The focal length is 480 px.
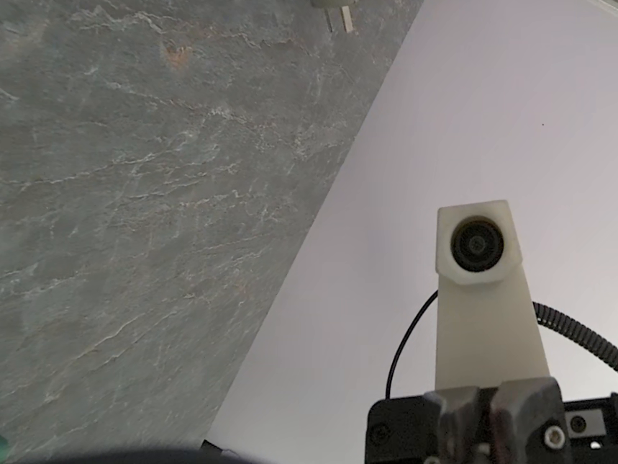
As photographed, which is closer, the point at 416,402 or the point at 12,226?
the point at 416,402

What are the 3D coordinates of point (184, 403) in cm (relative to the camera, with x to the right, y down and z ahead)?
(-10.5, 14.9, 51.7)

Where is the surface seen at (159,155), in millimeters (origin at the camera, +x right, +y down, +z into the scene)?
(-76, -40, 308)

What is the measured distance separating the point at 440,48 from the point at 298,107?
0.937 ft

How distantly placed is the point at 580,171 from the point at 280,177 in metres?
0.368

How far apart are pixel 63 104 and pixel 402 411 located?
185 mm

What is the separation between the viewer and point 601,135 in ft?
1.743

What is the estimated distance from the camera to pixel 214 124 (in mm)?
333

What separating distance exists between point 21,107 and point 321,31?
0.704 feet

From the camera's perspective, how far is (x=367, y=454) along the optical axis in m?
0.160

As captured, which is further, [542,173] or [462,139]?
[462,139]

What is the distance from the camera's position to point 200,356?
0.496 m

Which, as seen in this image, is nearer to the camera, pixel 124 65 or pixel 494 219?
pixel 494 219

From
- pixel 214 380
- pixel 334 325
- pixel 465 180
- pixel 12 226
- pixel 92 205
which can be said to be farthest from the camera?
pixel 334 325

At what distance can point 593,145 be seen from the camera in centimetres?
53.5

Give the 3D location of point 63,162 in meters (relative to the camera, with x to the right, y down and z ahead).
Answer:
(-0.101, -0.030, 0.260)

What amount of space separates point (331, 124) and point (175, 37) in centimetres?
22.7

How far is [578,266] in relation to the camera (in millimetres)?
544

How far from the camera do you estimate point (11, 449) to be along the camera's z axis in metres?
0.336

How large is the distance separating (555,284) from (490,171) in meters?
0.160

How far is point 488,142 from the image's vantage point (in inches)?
22.97

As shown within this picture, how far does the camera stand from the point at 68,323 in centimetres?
31.9

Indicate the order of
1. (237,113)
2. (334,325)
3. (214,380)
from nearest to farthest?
(237,113) → (214,380) → (334,325)
